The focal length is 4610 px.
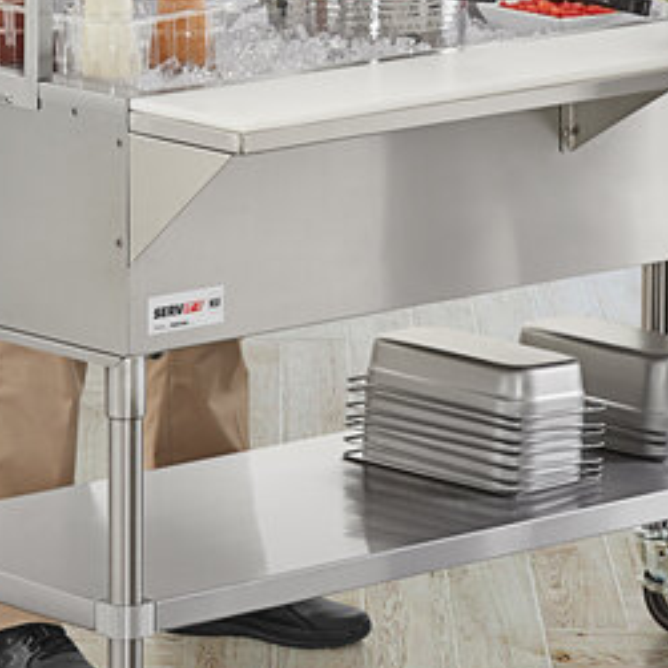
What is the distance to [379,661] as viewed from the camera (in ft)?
20.8

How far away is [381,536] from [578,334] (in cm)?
95

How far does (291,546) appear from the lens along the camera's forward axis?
534 centimetres

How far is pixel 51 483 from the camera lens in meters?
6.09

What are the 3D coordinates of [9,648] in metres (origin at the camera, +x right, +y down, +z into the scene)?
(-0.43, 0.41, 6.11)

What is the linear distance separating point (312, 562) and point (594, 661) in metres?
1.21

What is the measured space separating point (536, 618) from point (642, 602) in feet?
0.63

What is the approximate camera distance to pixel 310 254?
16.3ft

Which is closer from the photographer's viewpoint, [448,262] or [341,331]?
[448,262]

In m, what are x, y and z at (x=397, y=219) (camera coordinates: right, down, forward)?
(0.07, -0.13, 5.07)

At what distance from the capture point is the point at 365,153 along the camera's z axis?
5003 millimetres

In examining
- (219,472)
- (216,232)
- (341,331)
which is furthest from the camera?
(341,331)

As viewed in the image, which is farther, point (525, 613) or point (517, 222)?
point (525, 613)

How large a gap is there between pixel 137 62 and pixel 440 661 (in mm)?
1631

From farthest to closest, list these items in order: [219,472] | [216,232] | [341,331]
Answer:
1. [341,331]
2. [219,472]
3. [216,232]

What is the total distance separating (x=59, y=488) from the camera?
5.95m

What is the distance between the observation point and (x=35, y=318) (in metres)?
4.96

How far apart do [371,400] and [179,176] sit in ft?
4.21

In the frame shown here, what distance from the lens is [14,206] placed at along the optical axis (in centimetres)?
497

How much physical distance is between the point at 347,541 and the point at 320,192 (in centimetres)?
57

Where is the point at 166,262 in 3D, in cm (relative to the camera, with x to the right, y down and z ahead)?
(-17, -7, 477)

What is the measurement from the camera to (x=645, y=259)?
5.42 meters
